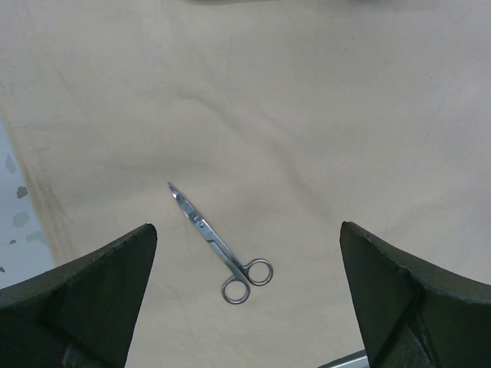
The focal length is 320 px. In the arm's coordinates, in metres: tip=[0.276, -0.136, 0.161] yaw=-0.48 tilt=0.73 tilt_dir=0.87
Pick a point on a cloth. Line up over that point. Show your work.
Cloth: pixel (299, 115)
Spot straight below the gripper: (223, 180)
Offset right in the image ~ 0.071 m
Offset up in the image ~ 0.059 m
Image right, in the arm's axes = (cos(yaw), sin(yaw)) = (cos(-0.48), sin(-0.48)) = (0.887, -0.462)
Image up, in the arm's axes = (-sin(yaw), cos(yaw)) = (0.462, 0.887)
Move = offset right * image right + offset up * image up = 0.071 * (0.887, -0.462) + 0.059 * (0.462, 0.887) = (0.090, 0.020) m
Target = tip + move = (0.276, -0.136) + (0.090, 0.020) = (0.366, -0.116) m
Length of the move = sqrt(0.090**2 + 0.020**2) = 0.092 m
Lined up before the move (within 0.02 m)? 0.092 >= 0.02, so no
